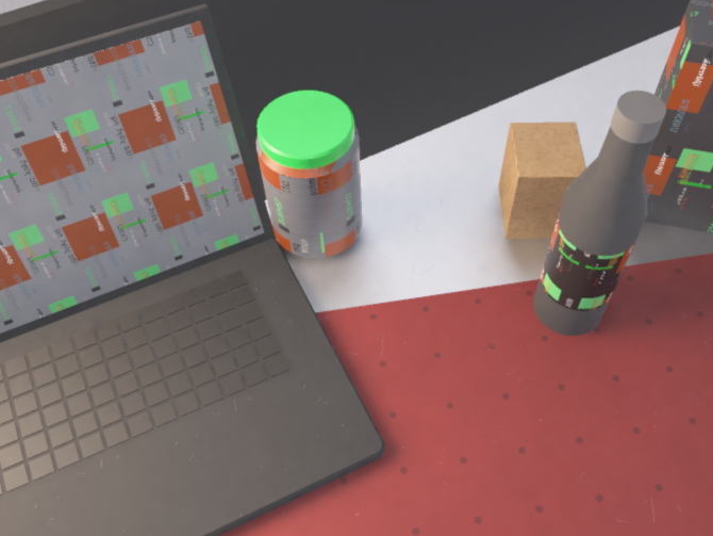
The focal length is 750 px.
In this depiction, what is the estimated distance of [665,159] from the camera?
64.1 centimetres

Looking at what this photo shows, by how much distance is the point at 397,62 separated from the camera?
103.9 centimetres

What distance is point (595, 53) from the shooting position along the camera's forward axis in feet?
4.113

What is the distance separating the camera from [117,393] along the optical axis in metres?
0.607

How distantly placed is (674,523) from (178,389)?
1.285ft

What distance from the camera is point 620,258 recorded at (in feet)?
1.809

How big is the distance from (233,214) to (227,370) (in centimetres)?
13.9

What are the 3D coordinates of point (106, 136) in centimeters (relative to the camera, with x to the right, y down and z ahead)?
(-19.1, -10.0, 58.7)

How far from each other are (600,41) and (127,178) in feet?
2.978

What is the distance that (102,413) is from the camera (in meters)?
0.596

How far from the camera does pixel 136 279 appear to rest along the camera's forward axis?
659 mm

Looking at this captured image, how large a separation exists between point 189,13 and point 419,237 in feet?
0.916

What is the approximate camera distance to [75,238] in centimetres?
61.8

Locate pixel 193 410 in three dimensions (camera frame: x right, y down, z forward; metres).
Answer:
(-0.128, 0.112, 0.595)

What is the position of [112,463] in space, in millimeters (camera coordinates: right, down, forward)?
(-184, 147, 573)

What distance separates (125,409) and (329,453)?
0.544ft

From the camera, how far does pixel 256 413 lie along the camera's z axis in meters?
0.592
